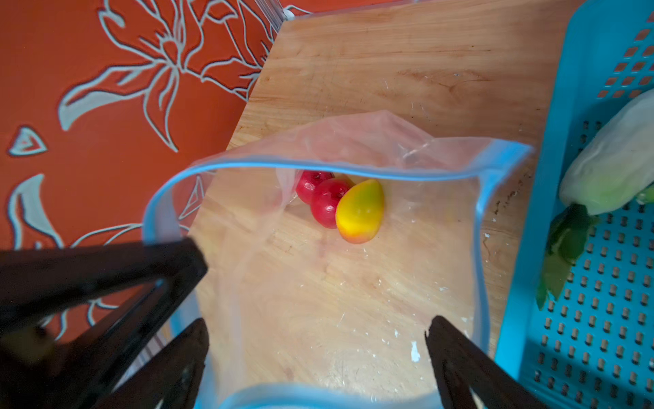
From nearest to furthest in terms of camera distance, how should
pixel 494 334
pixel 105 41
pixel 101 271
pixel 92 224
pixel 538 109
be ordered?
pixel 101 271 < pixel 494 334 < pixel 538 109 < pixel 105 41 < pixel 92 224

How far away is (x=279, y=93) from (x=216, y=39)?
0.182m

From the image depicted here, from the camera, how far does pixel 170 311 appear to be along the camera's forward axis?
3.60 inches

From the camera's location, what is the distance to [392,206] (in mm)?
321

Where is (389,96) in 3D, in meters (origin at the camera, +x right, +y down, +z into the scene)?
(0.114, -0.152, 0.370)

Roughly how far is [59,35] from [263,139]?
321 millimetres

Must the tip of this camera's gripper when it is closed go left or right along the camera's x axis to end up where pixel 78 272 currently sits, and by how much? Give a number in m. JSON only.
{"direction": "left", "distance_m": 0.074}

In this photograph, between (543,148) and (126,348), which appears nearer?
(126,348)

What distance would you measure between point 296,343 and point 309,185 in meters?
0.213

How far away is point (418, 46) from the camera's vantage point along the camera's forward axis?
372mm

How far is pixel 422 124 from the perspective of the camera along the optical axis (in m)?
0.332

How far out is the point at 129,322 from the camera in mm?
86

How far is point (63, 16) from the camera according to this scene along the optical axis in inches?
13.23

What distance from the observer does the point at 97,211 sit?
42.6cm

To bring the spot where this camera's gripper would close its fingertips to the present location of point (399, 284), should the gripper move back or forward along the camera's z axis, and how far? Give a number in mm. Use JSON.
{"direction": "forward", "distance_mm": 195}

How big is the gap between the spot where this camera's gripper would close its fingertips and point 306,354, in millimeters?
273

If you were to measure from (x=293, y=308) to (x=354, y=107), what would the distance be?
324mm

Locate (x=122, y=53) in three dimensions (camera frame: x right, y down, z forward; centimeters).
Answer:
(-34.1, -23.3, 39.6)

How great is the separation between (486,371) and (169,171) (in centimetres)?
58.8

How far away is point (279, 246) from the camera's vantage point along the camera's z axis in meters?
0.391

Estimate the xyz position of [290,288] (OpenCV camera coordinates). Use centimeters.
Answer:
(-4.6, 13.4, 36.0)

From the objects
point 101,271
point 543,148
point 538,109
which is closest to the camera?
point 101,271

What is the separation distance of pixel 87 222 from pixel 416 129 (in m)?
0.584

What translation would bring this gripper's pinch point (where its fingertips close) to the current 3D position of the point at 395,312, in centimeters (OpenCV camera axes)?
(9.5, 8.2, 18.9)

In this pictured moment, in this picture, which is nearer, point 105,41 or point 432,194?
point 432,194

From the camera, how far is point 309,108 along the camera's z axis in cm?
44.8

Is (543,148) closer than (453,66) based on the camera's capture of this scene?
Yes
